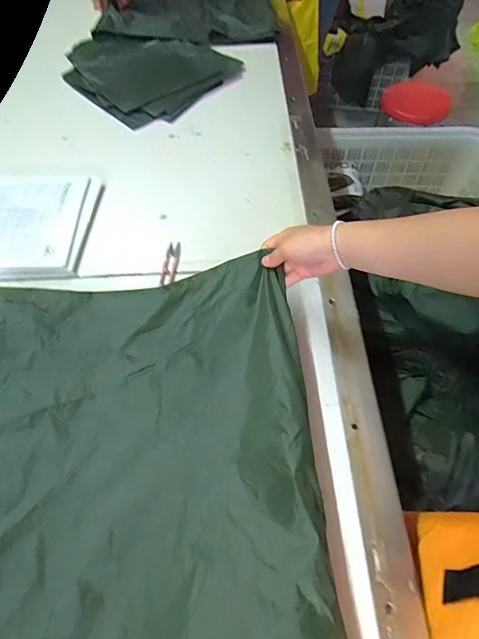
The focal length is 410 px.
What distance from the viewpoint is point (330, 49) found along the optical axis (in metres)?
1.898

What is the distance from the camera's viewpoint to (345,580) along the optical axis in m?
0.428

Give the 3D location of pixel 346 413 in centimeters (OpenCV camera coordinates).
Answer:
(13.6, 12.0, 51.6)

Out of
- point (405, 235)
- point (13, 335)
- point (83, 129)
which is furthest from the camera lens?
point (83, 129)

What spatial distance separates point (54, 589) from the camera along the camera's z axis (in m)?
0.406

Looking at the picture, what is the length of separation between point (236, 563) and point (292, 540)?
2.35 inches

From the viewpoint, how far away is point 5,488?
0.444 m

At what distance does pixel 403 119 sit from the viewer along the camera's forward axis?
5.456 ft

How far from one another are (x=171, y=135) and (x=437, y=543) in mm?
817

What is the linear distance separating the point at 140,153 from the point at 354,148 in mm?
1108

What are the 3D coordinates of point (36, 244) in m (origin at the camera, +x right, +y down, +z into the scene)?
(-0.327, -0.120, 0.651)

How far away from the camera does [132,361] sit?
53.6cm

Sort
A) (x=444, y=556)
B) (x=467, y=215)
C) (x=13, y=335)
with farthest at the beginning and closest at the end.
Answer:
(x=13, y=335) > (x=444, y=556) > (x=467, y=215)

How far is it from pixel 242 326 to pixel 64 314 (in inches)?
9.83

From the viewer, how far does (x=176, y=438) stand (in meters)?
0.483

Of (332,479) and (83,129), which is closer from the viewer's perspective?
(332,479)

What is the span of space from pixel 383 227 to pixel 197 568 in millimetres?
391

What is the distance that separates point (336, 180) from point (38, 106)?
0.995m

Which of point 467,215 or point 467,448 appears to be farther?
point 467,448

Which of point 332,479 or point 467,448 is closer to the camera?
point 332,479

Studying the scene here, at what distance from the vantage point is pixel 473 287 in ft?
1.191

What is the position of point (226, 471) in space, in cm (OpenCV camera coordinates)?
(-1.4, 16.7, 44.5)

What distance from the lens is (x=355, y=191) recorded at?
1469 millimetres
